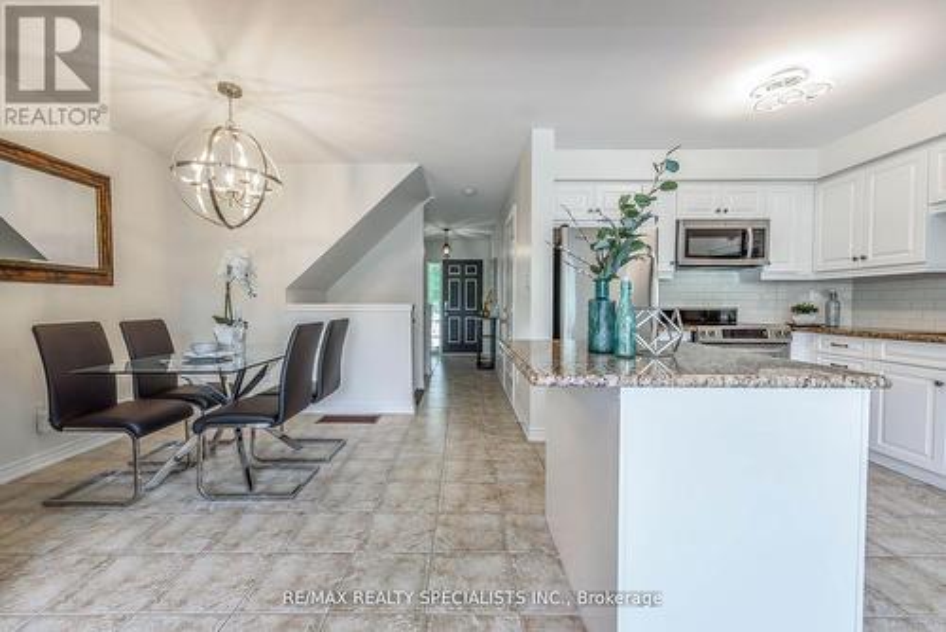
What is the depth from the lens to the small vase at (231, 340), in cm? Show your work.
Opposite edges: (213, 332), (246, 332)
Physical span across the view ≈ 21.3 cm
Span in pixels = 246 - 213 = 33 px
Focal length ≈ 430 px
Distance = focal length × physical span / span in pixels = 430 × 21.3 / 33 = 277.5 cm
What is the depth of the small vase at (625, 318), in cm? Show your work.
Opposite edges: (625, 277), (625, 358)
Physical span across the view ≈ 28.0 cm
Span in pixels = 358 - 277 = 81 px
Distance = focal length × physical span / span in pixels = 430 × 28.0 / 81 = 148.6 cm
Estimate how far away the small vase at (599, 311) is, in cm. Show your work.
Opposite edges: (602, 278), (600, 354)
Physical span across the view ≈ 28.7 cm
Span in pixels = √((602 - 600)² + (354 - 278)²) = 76 px
Distance = focal length × physical span / span in pixels = 430 × 28.7 / 76 = 162.4 cm
